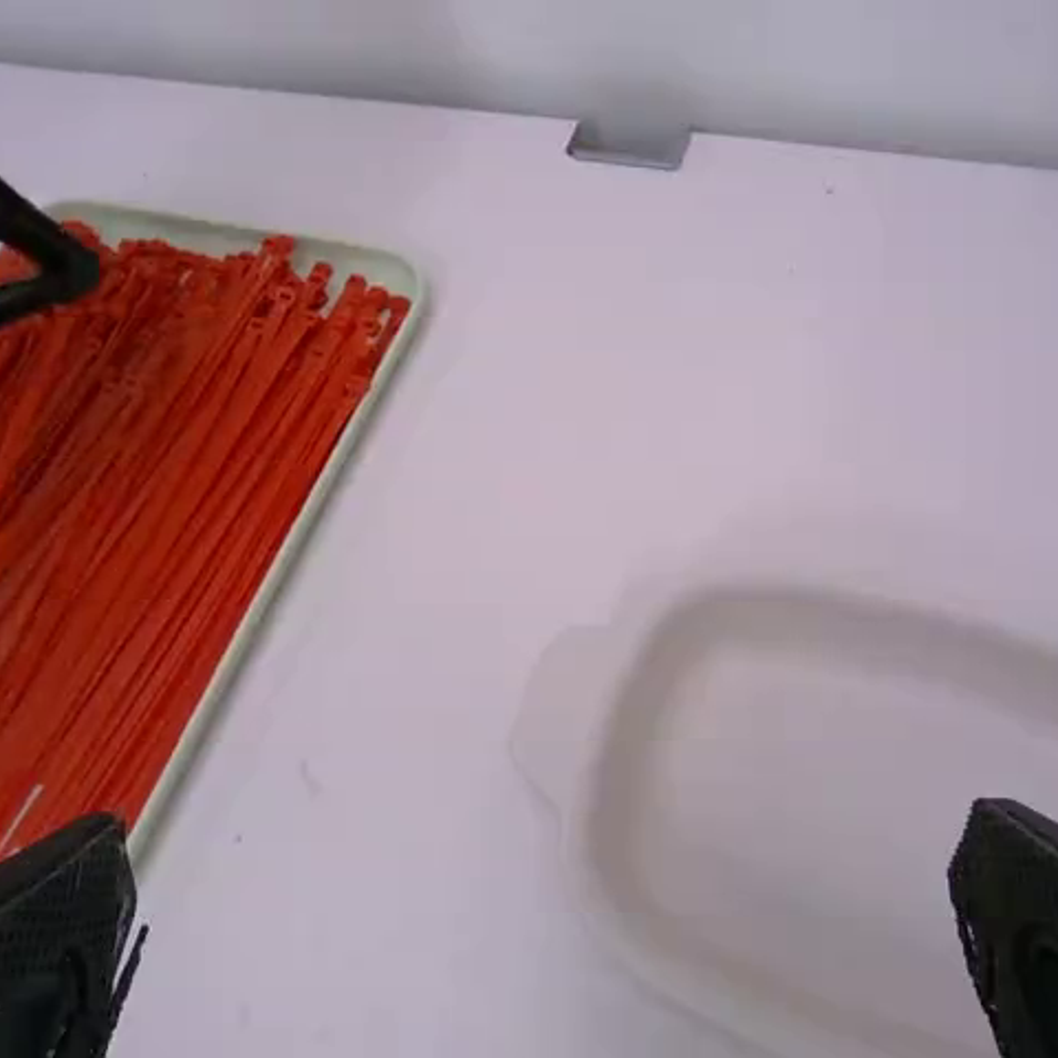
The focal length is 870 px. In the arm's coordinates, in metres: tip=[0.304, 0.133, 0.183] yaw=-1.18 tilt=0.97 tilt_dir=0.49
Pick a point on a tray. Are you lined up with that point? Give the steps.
Tray: at (380, 270)
Spot straight below the gripper: (642, 955)
Offset right in the picture ~ -0.117 m
Offset up in the picture ~ 0.322 m
Picture right, in the arm's axes = (cos(yaw), sin(yaw)) = (cos(-1.18), sin(-1.18)) = (0.381, -0.925)
Picture up, in the arm's axes = (-sin(yaw), cos(yaw)) = (0.925, 0.381)
Move = offset right * picture right + offset up * picture up = -0.117 * (0.381, -0.925) + 0.322 * (0.925, 0.381) = (0.253, 0.231) m
Goal = tip + move = (0.304, 0.133) + (0.253, 0.231) = (0.557, 0.364) m
Length of the move = sqrt(0.253**2 + 0.231**2) = 0.343 m
Lined up (within 0.02 m)? 0.343 >= 0.02, so no
